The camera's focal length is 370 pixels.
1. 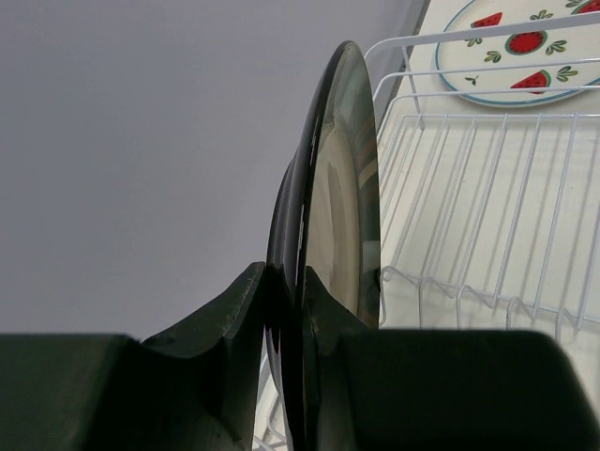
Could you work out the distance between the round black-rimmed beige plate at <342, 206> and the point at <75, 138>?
0.161 metres

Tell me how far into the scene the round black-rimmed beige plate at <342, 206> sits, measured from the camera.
0.225 metres

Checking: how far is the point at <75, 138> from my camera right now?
0.208 metres

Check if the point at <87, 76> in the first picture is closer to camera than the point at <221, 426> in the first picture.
no

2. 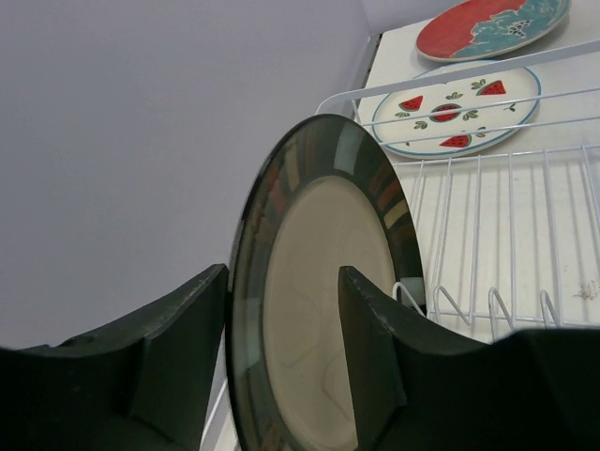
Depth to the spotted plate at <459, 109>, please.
0.452 metres

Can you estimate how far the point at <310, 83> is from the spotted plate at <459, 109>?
0.205 metres

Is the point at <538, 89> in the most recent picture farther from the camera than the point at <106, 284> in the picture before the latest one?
yes

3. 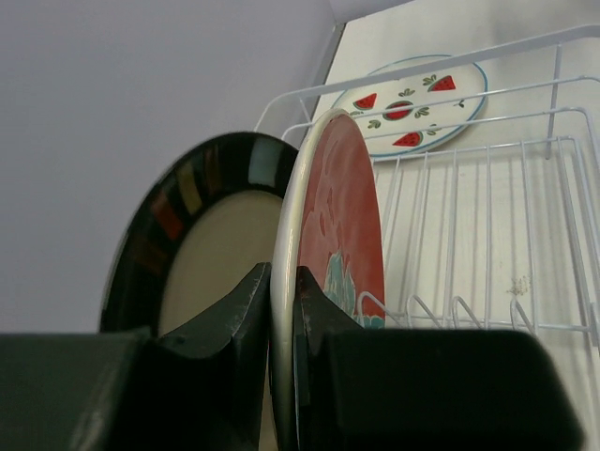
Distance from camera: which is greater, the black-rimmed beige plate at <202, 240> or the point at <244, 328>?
the black-rimmed beige plate at <202, 240>

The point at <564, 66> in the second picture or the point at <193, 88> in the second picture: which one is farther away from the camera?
the point at <564, 66> in the second picture

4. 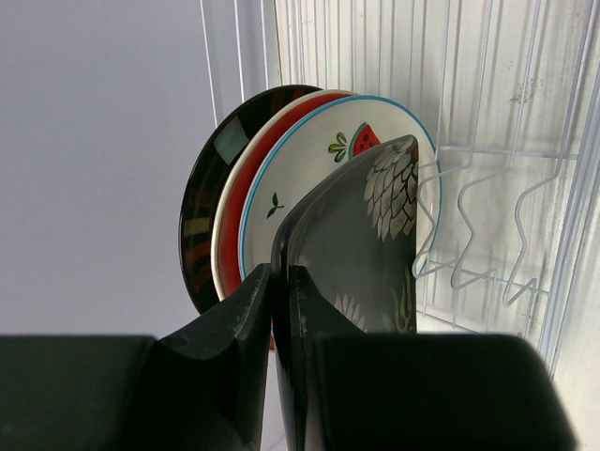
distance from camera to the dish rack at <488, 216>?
0.325 metres

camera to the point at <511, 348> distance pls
0.033 metres

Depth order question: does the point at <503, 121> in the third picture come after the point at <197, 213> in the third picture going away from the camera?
yes

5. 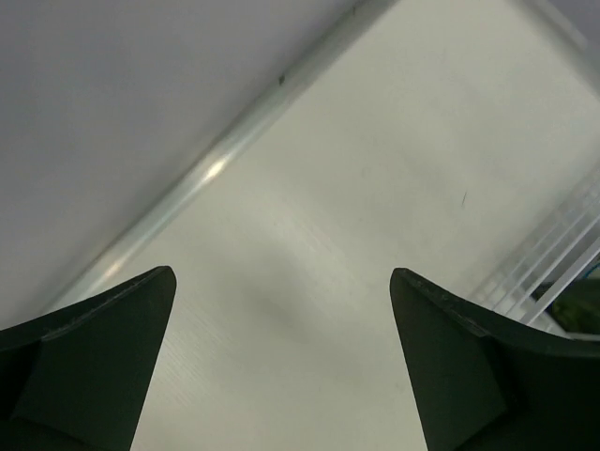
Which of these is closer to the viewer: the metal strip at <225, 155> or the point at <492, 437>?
the point at <492, 437>

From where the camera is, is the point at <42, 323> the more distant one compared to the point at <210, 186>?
no

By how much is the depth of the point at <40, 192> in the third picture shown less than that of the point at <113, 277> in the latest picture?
0.110 metres

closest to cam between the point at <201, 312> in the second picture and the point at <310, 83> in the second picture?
the point at <201, 312> in the second picture

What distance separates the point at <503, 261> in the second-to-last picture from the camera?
0.327 metres

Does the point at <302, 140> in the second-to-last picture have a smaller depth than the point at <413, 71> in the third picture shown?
yes

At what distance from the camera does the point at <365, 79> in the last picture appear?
0.393 metres

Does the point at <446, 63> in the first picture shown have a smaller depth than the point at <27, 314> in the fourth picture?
no

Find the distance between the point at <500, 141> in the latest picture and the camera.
0.396 metres

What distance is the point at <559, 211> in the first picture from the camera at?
0.328 metres

